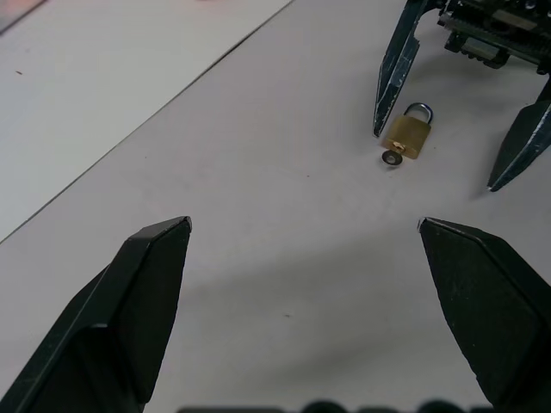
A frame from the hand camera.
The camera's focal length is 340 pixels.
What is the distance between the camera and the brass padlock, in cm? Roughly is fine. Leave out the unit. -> 21
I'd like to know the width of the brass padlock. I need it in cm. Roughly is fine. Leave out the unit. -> 2
